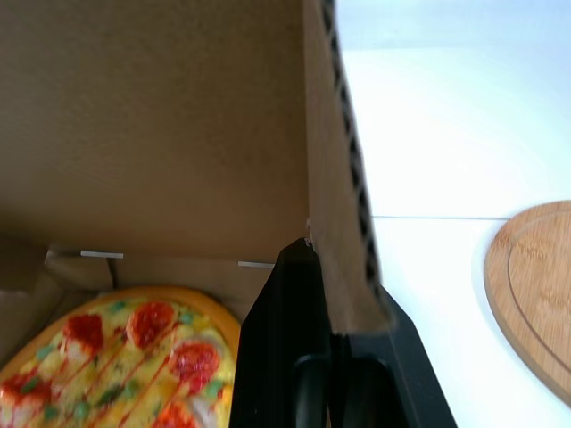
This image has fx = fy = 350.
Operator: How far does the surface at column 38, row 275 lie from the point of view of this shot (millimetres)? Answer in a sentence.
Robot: The surface at column 38, row 275 sits about 245 millimetres away.
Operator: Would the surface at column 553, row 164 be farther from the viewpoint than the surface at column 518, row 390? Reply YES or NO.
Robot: YES.
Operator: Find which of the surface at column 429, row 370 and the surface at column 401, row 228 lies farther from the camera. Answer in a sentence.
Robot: The surface at column 401, row 228 is the farther one.
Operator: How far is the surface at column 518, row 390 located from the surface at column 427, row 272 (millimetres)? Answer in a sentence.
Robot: That's roughly 89 millimetres.
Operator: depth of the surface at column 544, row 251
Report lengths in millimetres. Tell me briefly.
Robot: 250 millimetres, roughly.
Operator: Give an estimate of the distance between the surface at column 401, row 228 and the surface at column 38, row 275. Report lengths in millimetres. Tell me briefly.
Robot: Roughly 275 millimetres in a straight line.
